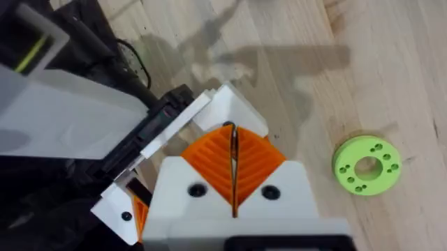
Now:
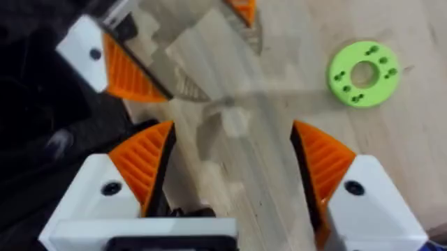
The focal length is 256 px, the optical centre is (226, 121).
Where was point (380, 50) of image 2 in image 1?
[384, 148]
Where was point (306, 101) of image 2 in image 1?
[312, 184]
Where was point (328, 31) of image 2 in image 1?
[335, 123]
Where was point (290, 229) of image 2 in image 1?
out of view
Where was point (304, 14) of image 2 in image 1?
[312, 106]
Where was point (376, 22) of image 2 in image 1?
[383, 116]
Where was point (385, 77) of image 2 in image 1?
[388, 171]
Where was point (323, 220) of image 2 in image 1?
on the gripper
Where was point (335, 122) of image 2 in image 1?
[339, 203]
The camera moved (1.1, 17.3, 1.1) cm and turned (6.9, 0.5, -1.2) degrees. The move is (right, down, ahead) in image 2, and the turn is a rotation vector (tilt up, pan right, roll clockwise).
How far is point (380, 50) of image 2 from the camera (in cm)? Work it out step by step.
In image 1: (384, 148)
Lens distortion: small
Without the rotation = (384, 148) rotated by (-6.9, -0.5, 1.2) degrees = (383, 183)
Disparity in y = 183 - 50 = 133 px
Pixels from centre = 183 - 121 = 62 px
Depth = (focal length * move down - pixels from centre * move ahead) / disparity = (256 * 17.3 - 62 * 1.1) / 133 = (4428.8 - 68.2) / 133 = 4360.6 / 133 = 32.8 cm
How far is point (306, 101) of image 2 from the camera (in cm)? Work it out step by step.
In image 1: (312, 184)
Lens distortion: small
Without the rotation = (312, 184) rotated by (-6.9, -0.5, 1.2) degrees = (311, 219)
Disparity in y = 219 - 101 = 118 px
Pixels from centre = 219 - 121 = 98 px
Depth = (focal length * move down - pixels from centre * move ahead) / disparity = (256 * 17.3 - 98 * 1.1) / 118 = (4428.8 - 107.8) / 118 = 4321 / 118 = 36.6 cm
